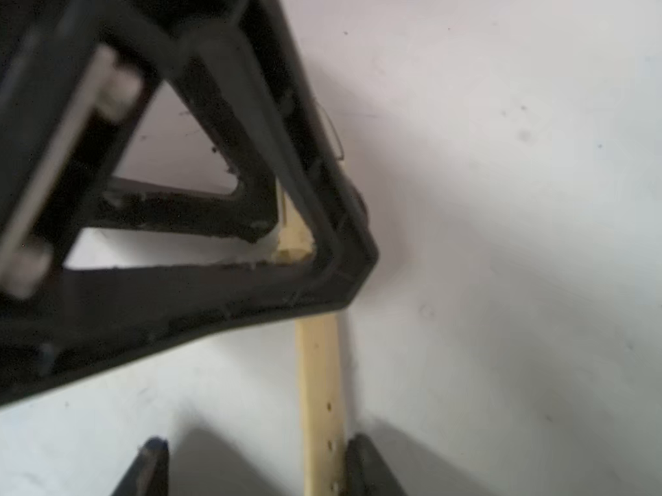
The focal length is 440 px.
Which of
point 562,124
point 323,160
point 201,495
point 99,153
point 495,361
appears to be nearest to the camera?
point 99,153

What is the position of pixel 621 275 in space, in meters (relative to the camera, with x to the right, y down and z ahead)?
(0.076, 0.006, 0.133)

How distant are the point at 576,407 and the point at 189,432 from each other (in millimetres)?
91

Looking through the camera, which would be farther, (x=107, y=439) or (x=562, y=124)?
(x=562, y=124)

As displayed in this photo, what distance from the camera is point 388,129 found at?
0.15 meters

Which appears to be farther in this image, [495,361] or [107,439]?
[495,361]

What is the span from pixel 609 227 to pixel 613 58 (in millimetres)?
71

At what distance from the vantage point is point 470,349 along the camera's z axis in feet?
0.39

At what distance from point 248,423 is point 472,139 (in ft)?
0.35

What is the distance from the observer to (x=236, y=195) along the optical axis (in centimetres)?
11.7

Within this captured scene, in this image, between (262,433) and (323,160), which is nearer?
(323,160)

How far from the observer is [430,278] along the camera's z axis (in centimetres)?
12.6

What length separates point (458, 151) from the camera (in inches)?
5.71

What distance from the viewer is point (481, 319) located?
0.12 meters

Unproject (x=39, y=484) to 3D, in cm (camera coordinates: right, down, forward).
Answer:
(-6.5, 4.9, 9.2)

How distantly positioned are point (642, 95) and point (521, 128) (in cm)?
4.7

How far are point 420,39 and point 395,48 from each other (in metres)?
0.01

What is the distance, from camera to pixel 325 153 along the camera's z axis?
7.0 cm

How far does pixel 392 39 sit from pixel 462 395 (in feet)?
0.39

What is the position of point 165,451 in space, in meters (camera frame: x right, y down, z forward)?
(-0.035, 0.040, 0.091)

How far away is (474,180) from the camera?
0.463ft

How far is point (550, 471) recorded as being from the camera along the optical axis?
11.0 centimetres

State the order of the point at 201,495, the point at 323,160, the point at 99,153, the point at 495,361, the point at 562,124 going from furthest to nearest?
the point at 562,124, the point at 495,361, the point at 201,495, the point at 323,160, the point at 99,153
